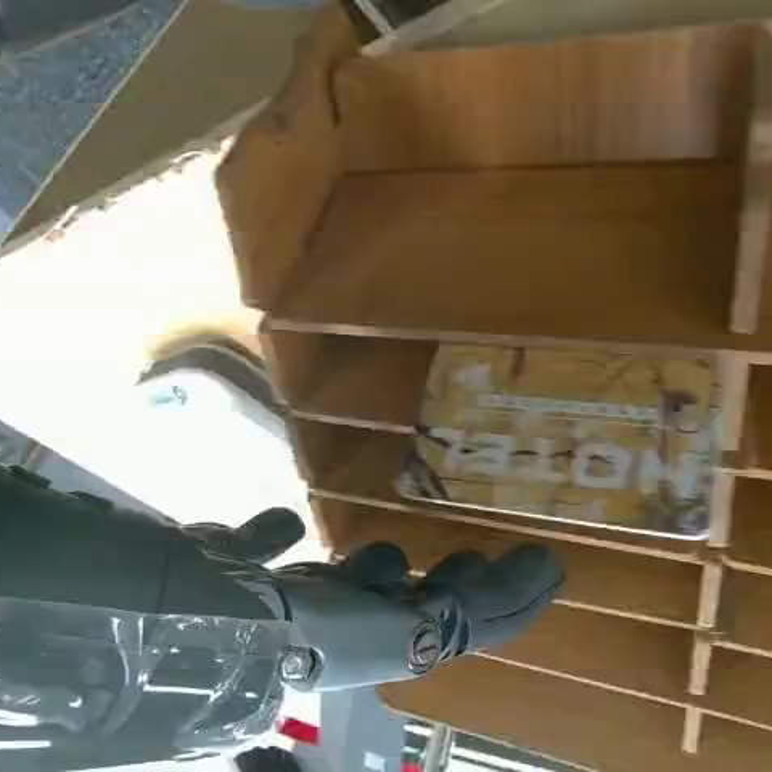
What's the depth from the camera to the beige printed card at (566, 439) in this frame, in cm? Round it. 12 cm, roughly.
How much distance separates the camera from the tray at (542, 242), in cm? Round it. Maybe 15 cm.
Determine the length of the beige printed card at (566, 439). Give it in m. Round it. About 0.05 m.
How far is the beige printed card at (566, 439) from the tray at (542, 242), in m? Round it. ~0.05 m
